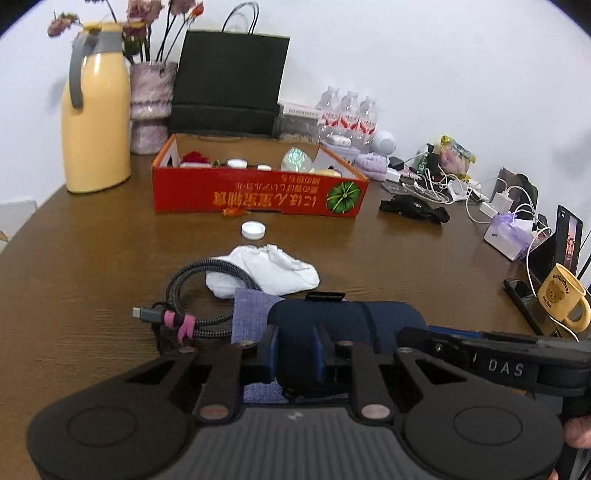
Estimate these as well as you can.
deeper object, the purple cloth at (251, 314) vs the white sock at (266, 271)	white sock
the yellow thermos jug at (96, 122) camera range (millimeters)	312
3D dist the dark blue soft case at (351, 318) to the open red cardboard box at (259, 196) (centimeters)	25.5
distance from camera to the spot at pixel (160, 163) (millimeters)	348
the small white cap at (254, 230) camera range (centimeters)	34.3
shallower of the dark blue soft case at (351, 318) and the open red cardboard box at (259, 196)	dark blue soft case
